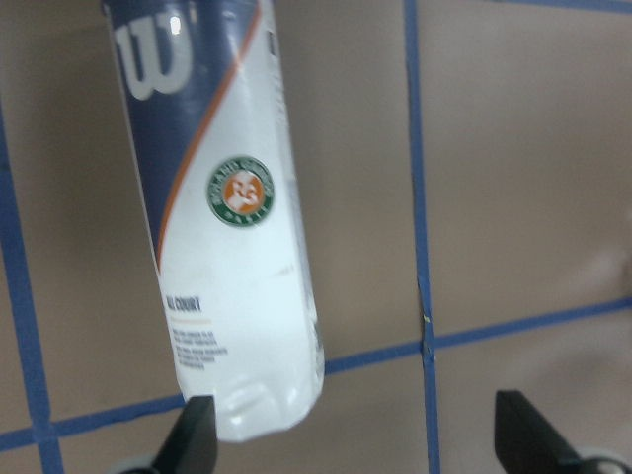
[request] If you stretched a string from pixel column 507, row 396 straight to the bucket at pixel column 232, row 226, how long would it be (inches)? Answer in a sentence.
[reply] The Euclidean distance from pixel column 507, row 396 to the bucket at pixel column 232, row 226 measures 4.7 inches.
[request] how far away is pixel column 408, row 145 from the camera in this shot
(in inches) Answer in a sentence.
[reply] Looking through the camera, pixel column 408, row 145 is about 11.9 inches away.
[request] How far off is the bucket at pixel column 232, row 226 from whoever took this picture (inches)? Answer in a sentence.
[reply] Along the camera's viewing axis, the bucket at pixel column 232, row 226 is 7.6 inches out.
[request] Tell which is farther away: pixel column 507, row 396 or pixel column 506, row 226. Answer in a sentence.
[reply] Of pixel column 507, row 396 and pixel column 506, row 226, the camera is farther from pixel column 506, row 226.
